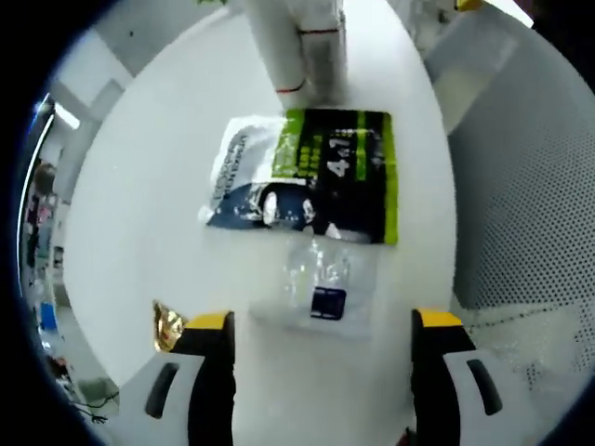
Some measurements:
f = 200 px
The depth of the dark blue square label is 128 millimeters.
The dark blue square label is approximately 21 millimeters in width.
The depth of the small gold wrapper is 136 millimeters.
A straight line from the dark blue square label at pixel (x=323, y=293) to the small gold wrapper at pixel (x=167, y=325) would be 161 millimeters long.
